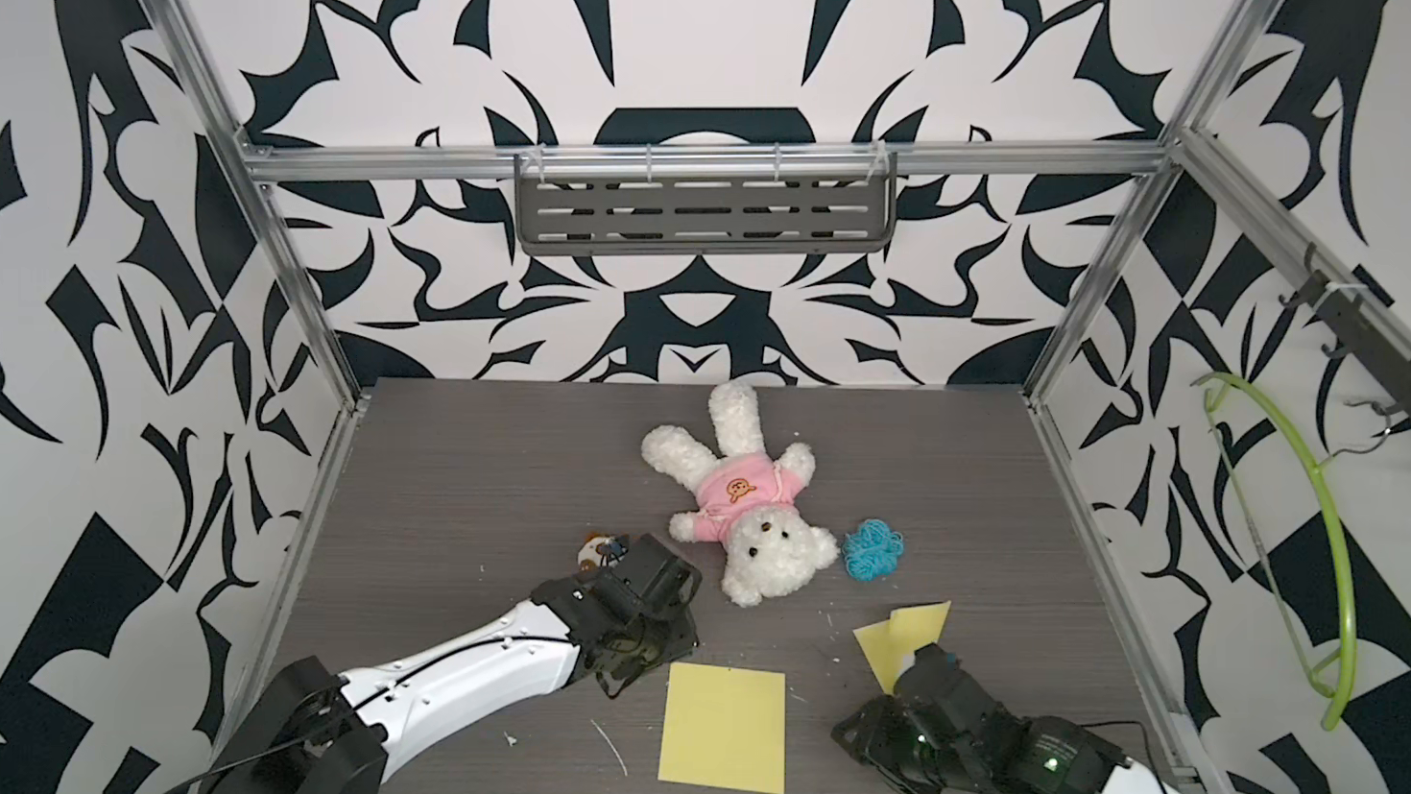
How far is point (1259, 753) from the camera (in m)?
0.82
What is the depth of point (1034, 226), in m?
1.04
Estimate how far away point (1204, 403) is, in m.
0.87
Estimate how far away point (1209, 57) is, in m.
0.86
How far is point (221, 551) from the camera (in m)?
0.93
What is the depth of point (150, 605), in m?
0.80
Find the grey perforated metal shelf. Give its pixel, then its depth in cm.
(644, 201), 96.8 cm
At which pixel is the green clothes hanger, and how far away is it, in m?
(1314, 678), 0.689 m
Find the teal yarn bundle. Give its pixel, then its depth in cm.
(872, 553), 100.0 cm
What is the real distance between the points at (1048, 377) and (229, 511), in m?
1.26
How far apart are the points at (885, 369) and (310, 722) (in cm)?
103.3
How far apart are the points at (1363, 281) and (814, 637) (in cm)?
67.5
